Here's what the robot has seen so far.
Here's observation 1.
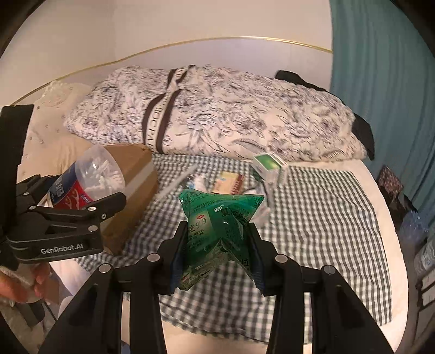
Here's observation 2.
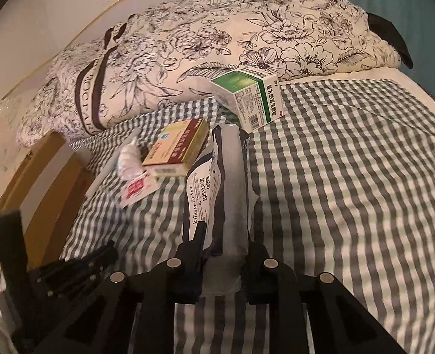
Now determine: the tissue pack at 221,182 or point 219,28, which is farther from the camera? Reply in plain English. It's point 219,28.
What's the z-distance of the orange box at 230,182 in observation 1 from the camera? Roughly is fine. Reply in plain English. 48 centimeters or so.
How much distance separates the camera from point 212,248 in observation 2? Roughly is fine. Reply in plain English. 9 centimeters from the camera.
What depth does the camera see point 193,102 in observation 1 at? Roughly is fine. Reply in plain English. Close to 67 centimeters.
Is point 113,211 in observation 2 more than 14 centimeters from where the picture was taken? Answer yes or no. yes
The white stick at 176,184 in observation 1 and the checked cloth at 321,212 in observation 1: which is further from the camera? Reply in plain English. The white stick is the more distant one.
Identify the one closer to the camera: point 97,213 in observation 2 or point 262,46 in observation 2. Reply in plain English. Point 97,213 in observation 2 is closer.
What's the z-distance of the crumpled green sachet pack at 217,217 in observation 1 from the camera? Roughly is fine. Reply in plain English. 10 centimeters.
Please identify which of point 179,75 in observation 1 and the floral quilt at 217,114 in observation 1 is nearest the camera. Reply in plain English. Should be the floral quilt at 217,114 in observation 1.
